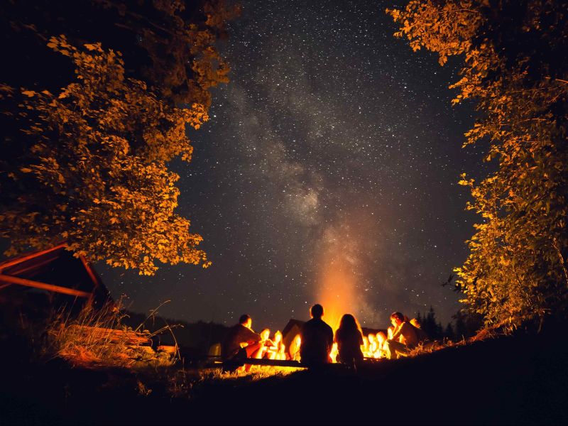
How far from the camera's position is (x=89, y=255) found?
21.6ft

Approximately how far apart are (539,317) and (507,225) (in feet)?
6.25

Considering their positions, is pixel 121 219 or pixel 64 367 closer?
pixel 64 367

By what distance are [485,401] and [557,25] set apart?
5.70m

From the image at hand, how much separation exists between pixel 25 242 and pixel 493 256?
32.8 feet

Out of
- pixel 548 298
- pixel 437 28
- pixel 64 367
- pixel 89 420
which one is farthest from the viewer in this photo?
pixel 437 28

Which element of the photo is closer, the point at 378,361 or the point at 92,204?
the point at 378,361

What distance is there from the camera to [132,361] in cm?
534

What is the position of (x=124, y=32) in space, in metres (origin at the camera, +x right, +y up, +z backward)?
(-4.21, 4.77, -7.60)

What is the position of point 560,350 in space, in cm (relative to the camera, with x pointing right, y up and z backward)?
(330, -164, -344)

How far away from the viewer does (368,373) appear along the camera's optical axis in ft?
13.1

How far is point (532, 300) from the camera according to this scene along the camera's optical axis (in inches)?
222

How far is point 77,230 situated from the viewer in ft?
20.2

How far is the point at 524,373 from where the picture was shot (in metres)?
3.18

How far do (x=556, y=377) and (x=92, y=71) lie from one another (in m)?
9.04

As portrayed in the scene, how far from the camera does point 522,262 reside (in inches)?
235

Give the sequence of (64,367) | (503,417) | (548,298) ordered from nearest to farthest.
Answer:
(503,417) → (64,367) → (548,298)

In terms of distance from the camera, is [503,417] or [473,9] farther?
[473,9]

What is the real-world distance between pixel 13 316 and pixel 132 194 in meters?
3.12

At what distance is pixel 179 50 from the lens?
25.9 feet

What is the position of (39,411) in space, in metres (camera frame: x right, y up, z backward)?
(-2.75, -2.23, -3.23)

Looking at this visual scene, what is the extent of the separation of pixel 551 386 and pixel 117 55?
10.4m

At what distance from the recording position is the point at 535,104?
18.9ft
